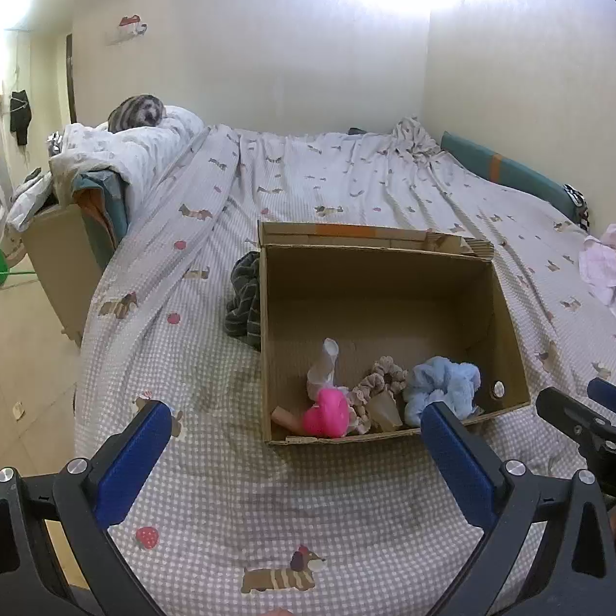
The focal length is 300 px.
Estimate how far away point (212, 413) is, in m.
0.317
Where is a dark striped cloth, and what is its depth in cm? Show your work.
Position in the image: (244, 298)
Endpoints: (242, 256), (242, 341)
Span in pixels = 341 - 256 = 85 px
Actual span ≈ 12.1 cm
Distance from the camera = focal length × actual span / span in pixels = 300 × 12.1 / 85 = 42.7 cm
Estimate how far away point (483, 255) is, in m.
0.339
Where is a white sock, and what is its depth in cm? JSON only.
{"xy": [321, 382], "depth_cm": 31.0}
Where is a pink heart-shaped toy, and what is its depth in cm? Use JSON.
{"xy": [329, 419], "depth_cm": 26.1}
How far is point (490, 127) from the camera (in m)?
1.047
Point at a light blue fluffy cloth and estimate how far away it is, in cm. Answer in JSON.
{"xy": [443, 385], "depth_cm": 29.7}
